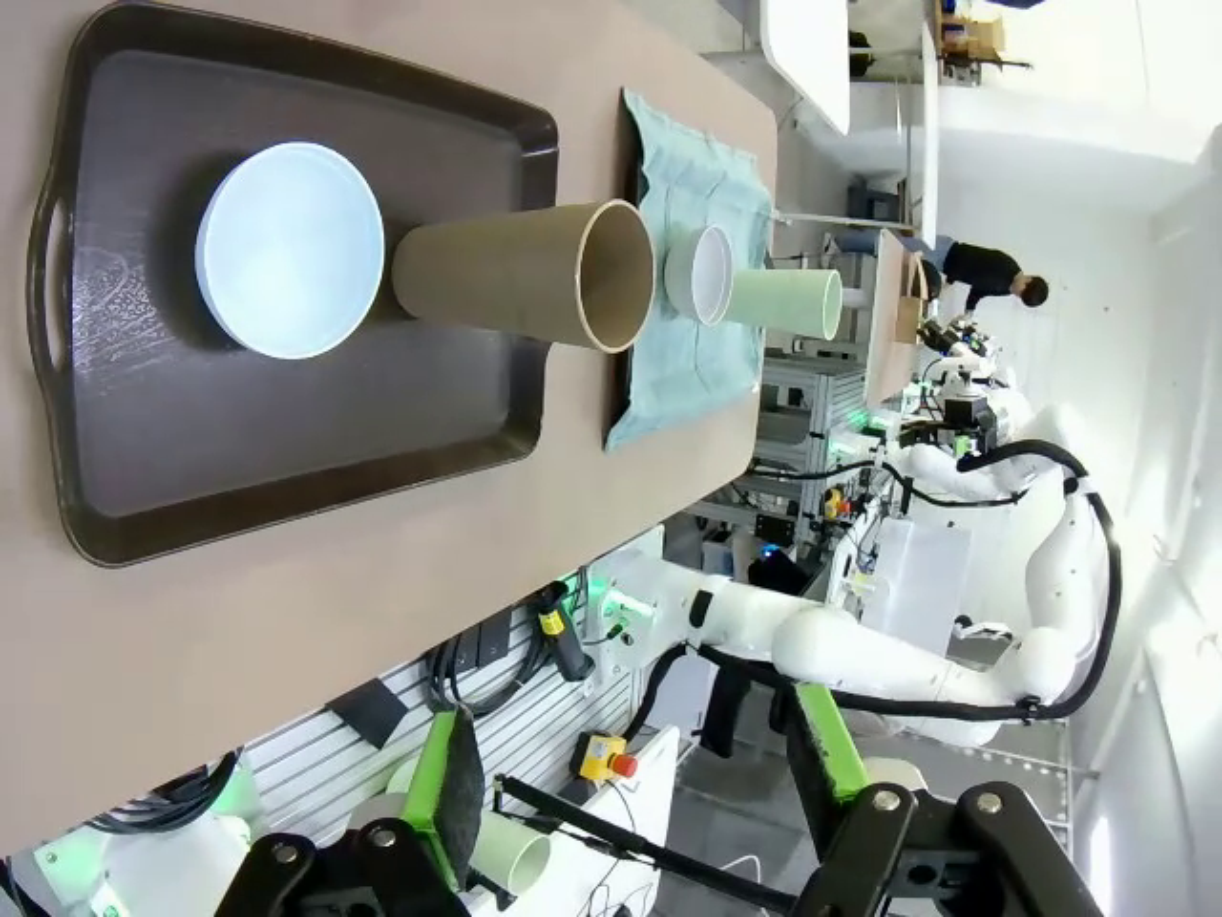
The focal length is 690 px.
| the tan cup at (562, 276)_width | 71 mm |
| Euclidean distance the tan cup at (562, 276) to the dark tray at (188, 438) | 228 mm |
